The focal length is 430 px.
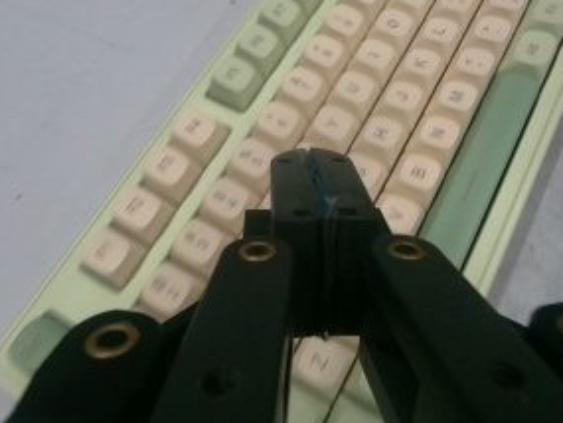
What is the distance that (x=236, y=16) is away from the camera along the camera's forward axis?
242 millimetres

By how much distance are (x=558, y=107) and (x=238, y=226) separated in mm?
136

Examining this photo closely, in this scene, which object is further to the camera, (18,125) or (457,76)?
(18,125)

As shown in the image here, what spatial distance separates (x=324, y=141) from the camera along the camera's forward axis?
0.166m

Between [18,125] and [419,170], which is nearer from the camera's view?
[419,170]

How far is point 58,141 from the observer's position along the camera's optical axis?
0.730 ft

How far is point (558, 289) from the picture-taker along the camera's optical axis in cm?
16.2

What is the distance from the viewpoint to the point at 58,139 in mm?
223

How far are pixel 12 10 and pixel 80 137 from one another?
0.118m

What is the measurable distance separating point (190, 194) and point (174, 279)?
1.36 inches

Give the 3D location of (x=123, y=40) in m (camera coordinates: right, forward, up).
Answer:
(-0.090, 0.246, 0.098)

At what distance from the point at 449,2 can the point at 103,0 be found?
0.200 m

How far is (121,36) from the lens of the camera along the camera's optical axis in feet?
0.811

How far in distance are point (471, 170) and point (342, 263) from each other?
9.3cm

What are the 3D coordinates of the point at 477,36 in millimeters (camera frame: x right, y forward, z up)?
(81, 177, 73)

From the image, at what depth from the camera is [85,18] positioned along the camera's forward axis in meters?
0.257

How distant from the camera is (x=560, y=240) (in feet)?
0.554

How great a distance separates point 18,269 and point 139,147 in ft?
0.259

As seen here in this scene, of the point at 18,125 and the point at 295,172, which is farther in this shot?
the point at 18,125

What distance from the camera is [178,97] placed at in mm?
224

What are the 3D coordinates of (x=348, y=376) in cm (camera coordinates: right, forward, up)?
(2.2, 13.6, -5.3)

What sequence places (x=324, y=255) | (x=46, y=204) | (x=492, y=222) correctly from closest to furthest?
(x=324, y=255) < (x=492, y=222) < (x=46, y=204)

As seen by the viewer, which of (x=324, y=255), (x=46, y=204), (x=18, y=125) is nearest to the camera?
(x=324, y=255)
